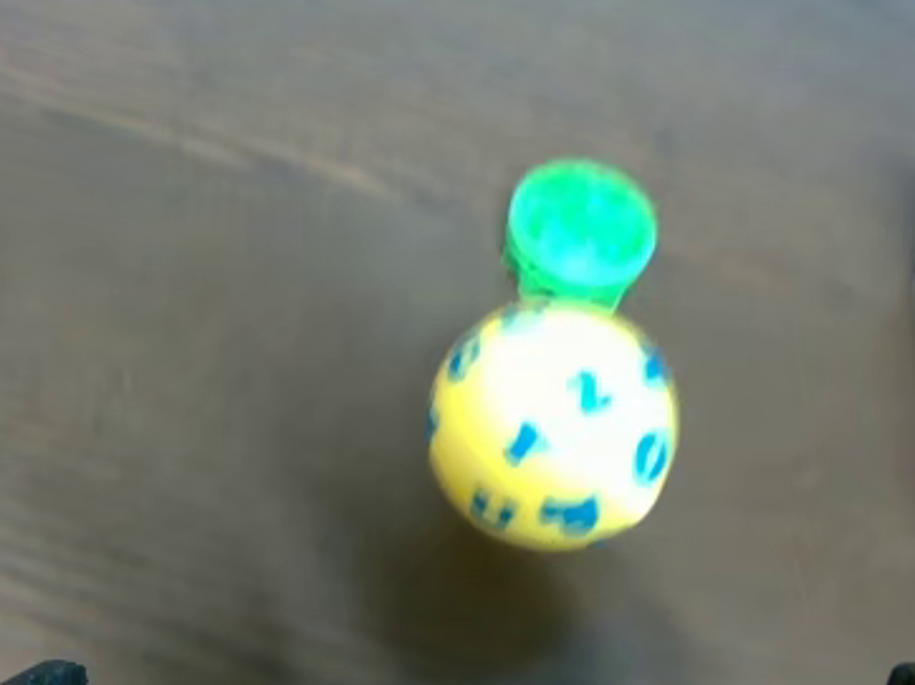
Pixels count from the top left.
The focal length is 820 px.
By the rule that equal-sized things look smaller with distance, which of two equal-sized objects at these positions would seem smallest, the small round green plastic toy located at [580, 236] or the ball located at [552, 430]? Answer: the small round green plastic toy
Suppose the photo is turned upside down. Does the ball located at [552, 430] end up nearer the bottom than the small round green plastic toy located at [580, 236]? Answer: no
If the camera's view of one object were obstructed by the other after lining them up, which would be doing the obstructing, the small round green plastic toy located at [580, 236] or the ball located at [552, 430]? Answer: the ball
